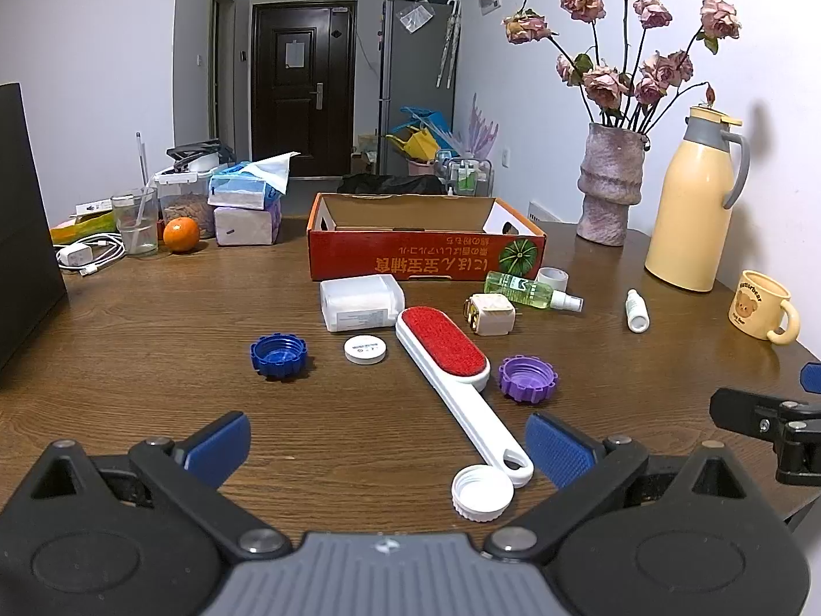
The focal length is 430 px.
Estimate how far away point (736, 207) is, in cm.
65.3
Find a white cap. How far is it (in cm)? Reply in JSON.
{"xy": [559, 299], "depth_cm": 50.5}
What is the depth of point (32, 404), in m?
0.307
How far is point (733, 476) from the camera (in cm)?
6.8
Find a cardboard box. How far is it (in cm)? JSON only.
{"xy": [406, 236], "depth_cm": 54.7}
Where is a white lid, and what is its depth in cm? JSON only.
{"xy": [483, 490], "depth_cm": 26.2}
